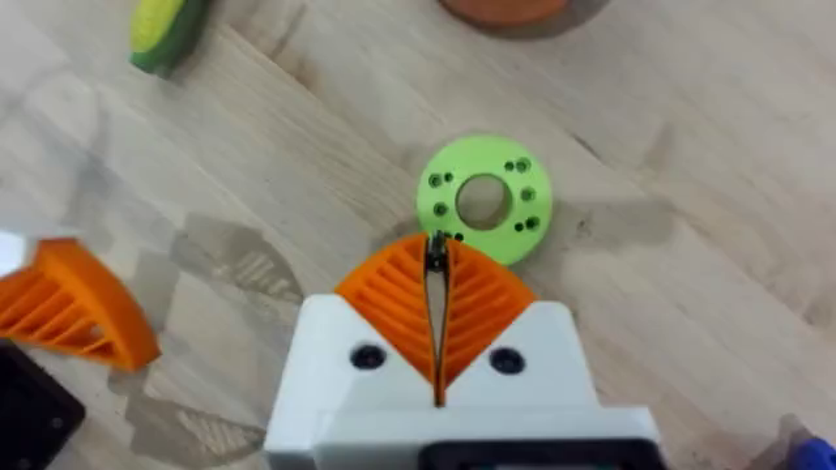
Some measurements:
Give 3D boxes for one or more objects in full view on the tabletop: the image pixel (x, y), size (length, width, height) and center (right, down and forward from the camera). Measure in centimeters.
green round disc: [528, 186]; [8.7, 7.5, 2.1]; [4.7, -2.7, 32.1] cm

